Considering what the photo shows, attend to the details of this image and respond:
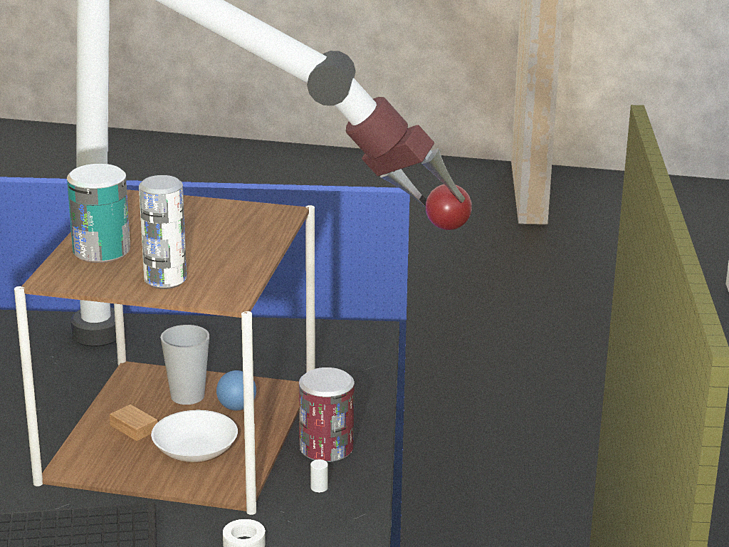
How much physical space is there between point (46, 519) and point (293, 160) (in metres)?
2.963

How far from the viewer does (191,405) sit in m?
2.218

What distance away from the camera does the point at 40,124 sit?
5.088m

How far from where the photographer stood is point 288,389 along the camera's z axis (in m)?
2.260

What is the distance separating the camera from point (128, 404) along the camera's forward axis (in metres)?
2.219

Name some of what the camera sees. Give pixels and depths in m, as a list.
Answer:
- ball (232, 390): 2.173 m
- can (98, 213): 1.954 m

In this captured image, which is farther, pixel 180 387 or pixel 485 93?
pixel 485 93

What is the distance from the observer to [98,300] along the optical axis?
6.248 feet

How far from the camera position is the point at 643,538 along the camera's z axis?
6.767 ft

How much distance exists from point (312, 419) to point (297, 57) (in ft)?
1.618

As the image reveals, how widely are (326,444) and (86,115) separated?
0.591 meters

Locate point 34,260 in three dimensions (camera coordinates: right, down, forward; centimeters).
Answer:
(-55.7, -2.2, 262.0)

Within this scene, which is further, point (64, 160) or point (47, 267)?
point (64, 160)

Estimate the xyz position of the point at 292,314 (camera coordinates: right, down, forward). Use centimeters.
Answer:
(-12.2, 7.0, 264.5)

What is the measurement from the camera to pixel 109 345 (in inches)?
93.98

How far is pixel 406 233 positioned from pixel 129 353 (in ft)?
1.673

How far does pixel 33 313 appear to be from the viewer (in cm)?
247.6

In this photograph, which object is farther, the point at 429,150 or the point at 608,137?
the point at 608,137
